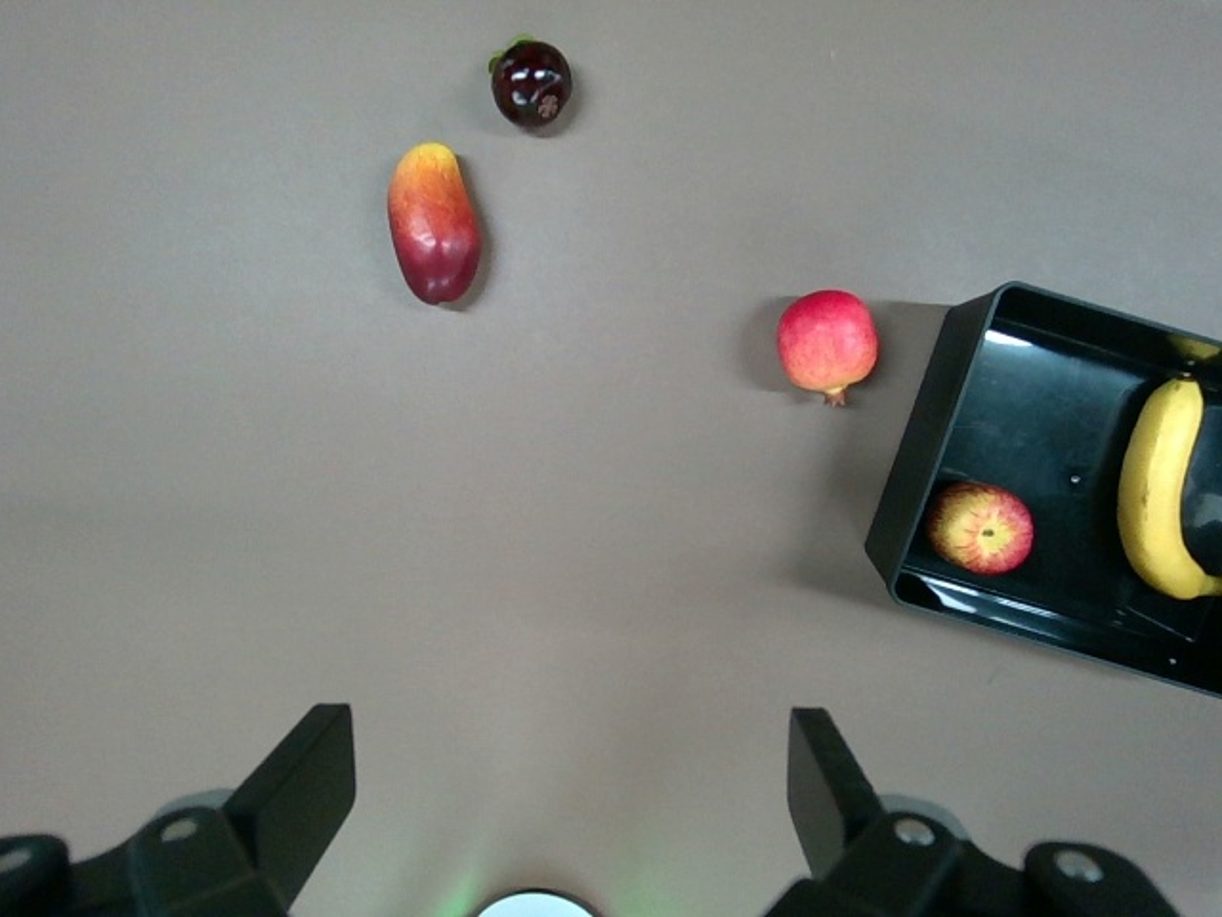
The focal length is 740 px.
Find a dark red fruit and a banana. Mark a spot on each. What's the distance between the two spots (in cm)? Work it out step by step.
Dark red fruit: pixel (531, 81), depth ≈ 54.4 cm
Banana: pixel (1165, 434), depth ≈ 57.4 cm
Offset in the image plane ≈ 55.7 cm
Depth offset = 57.4 − 54.4 = 3.0 cm
Straight-line distance = √(offset in the image plane² + depth offset²) = √(55.7² + 3.0²) = 55.8 cm
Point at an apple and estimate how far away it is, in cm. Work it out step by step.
Position in the image: (982, 530)
Edges: (963, 565), (999, 487)
Apparent size = √((999 − 963)² + (565 − 487)²) = 86 px
Real size ≈ 6.7 cm
Distance from the camera = focal length × real size ÷ apparent size = 740 × 6.7 ÷ 86 = 57.7 cm
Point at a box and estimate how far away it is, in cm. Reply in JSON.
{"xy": [1041, 377], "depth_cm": 61.3}
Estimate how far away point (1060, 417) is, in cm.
61.8
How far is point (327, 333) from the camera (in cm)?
63.1
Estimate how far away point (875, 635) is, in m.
0.66
